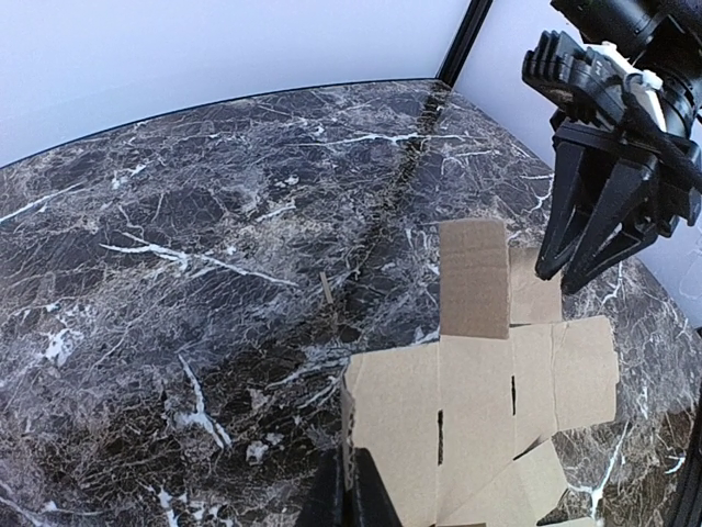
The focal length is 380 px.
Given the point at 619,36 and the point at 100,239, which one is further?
the point at 100,239

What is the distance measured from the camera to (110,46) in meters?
0.307

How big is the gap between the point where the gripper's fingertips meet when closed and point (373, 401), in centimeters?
4.7

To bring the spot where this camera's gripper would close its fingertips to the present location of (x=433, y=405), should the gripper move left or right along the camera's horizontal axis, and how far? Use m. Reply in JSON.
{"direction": "right", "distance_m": 0.037}

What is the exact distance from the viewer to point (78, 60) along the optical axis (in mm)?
292

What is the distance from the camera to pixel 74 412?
191 millimetres

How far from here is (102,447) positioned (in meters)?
0.185

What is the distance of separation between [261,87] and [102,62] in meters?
0.224

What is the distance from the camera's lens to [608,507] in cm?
22.8

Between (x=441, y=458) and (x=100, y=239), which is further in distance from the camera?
(x=100, y=239)

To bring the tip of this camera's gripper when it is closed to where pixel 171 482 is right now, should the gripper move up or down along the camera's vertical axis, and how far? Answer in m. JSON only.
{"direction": "down", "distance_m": 0.078}

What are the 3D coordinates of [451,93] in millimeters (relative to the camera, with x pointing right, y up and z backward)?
(206, 321, -638)

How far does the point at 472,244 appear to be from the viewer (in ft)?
0.516

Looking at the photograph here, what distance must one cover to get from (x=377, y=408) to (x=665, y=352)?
1.597ft

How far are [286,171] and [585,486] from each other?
417 millimetres

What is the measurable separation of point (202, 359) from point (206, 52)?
366mm

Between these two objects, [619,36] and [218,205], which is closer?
[619,36]

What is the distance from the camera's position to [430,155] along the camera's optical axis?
471 mm

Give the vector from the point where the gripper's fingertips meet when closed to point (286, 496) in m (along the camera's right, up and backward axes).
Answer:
(-0.036, -0.088, -0.108)

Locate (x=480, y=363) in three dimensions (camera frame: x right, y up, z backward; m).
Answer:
(0.062, -0.044, -0.155)

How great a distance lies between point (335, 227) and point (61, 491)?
306 mm

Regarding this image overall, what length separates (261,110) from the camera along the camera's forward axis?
1.445 ft

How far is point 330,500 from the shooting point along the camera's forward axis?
0.067 m

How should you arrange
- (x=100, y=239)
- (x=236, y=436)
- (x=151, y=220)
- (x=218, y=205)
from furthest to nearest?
(x=218, y=205)
(x=151, y=220)
(x=100, y=239)
(x=236, y=436)

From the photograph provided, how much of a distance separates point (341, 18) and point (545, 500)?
24.14 inches

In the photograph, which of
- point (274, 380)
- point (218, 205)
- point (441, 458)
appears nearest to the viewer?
point (441, 458)

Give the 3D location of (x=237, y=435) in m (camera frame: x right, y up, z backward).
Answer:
(-0.066, -0.108, -0.216)
